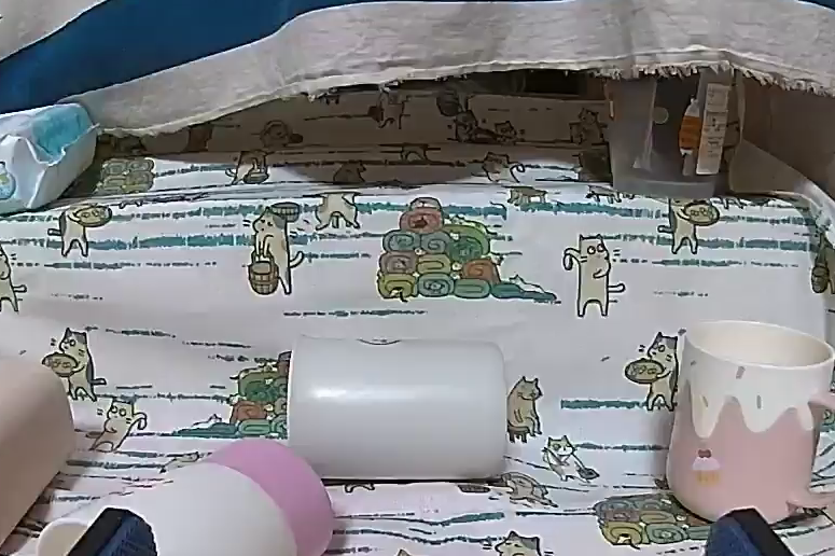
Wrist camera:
Q: After rotating the image a quarter turn to the right, would the white cup at <392, 409> sit below or above the pink drip-pattern mug?
(1) above (2) below
A: (1) above
Q: In 'from the camera, the white cup at <392, 409> is on the ___ of the beige square cup at <15, 419>', which option is correct, right or left?
(1) right (2) left
A: (1) right
Q: Would it be false to say the beige square cup at <15, 419> is to the right of the pink drip-pattern mug from the camera's view?
(1) no (2) yes
A: (2) yes
